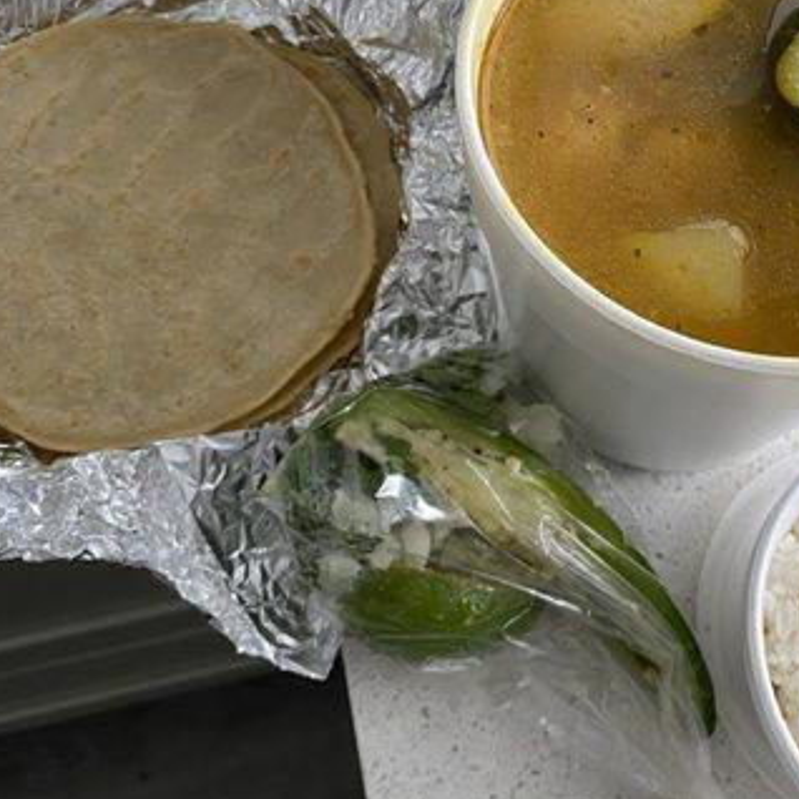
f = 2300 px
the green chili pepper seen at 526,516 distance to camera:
0.50 m
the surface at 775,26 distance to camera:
0.49 m
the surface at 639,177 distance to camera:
0.47 m
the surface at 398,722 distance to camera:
0.52 m
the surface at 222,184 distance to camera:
0.57 m
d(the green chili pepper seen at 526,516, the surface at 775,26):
0.12 m
